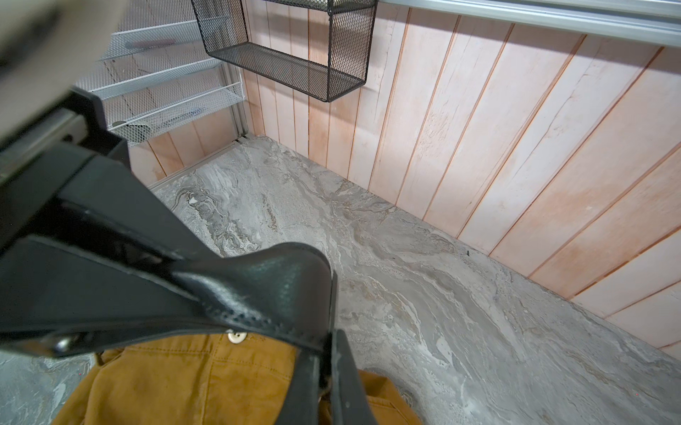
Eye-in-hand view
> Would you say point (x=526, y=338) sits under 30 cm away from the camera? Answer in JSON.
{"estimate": false}
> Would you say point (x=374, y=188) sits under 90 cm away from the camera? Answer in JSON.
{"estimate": true}
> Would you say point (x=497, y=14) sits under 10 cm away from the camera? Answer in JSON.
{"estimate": false}
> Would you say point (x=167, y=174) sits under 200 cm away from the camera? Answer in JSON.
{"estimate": true}
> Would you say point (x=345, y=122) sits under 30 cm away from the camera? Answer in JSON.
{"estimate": false}
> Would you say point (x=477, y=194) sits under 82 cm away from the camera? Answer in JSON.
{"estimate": true}
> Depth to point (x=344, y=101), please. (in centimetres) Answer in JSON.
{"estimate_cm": 52.8}
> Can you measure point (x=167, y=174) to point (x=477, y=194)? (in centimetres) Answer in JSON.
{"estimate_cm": 78.0}
